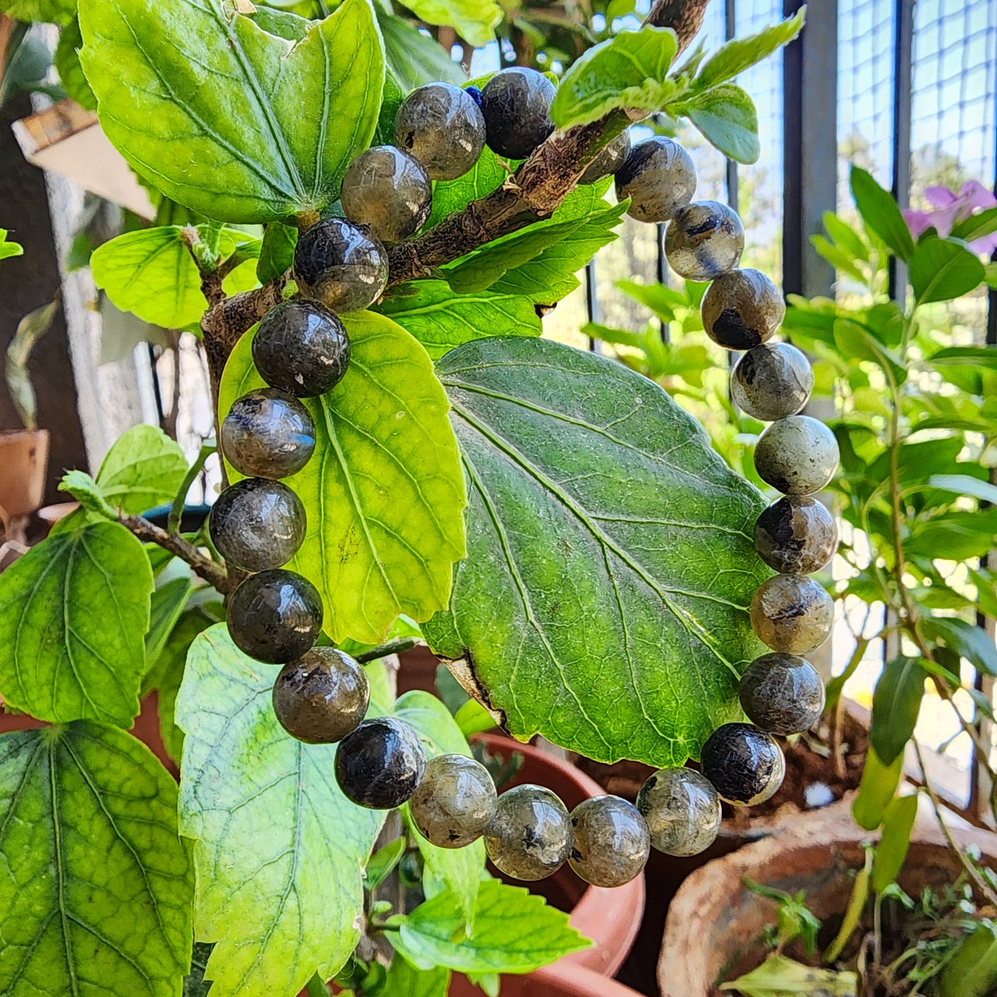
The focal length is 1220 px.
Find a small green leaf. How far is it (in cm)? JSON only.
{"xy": [374, 483], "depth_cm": 10.3}
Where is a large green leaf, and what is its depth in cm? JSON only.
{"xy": [594, 555], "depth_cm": 11.3}
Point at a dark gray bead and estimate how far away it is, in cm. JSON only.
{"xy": [387, 192], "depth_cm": 9.6}
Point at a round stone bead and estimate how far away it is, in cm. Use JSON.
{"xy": [301, 348], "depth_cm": 9.6}
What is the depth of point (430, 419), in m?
0.098
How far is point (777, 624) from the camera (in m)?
0.110
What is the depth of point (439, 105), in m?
0.099
